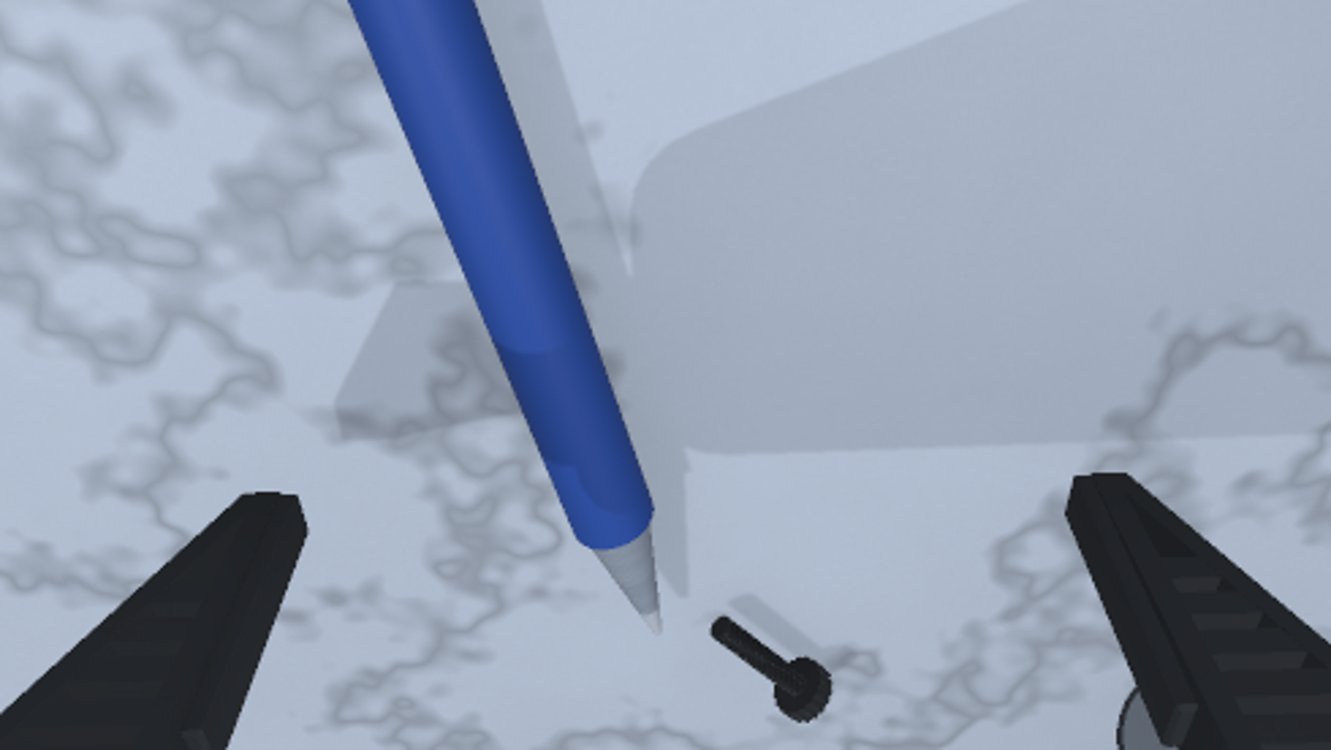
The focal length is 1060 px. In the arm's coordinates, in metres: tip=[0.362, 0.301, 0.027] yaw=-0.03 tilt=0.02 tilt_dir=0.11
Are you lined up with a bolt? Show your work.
Bolt: pixel (791, 677)
Where the gripper would land: (684, 423)
Gap right in the picture ≈ 0.015 m
Gap up in the picture ≈ -0.050 m
Picture right, in the arm's axes = (cos(yaw), sin(yaw)) = (cos(-0.03), sin(-0.03)) = (1.000, -0.030)
Picture up, in the arm's axes = (-sin(yaw), cos(yaw)) = (0.030, 1.000)
Move = gap right × picture right + gap up × picture up = 0.015 × (1.000, -0.030) + (-0.050) × (0.030, 1.000) = (0.013, -0.050) m
Goal = tip + move = (0.362, 0.301) + (0.013, -0.050) = (0.375, 0.251) m
Distance to move = √(0.013² + (-0.050)²) = 0.052 m
Lined up (within 0.02 m)? 0.052 ≥ 0.02, so no
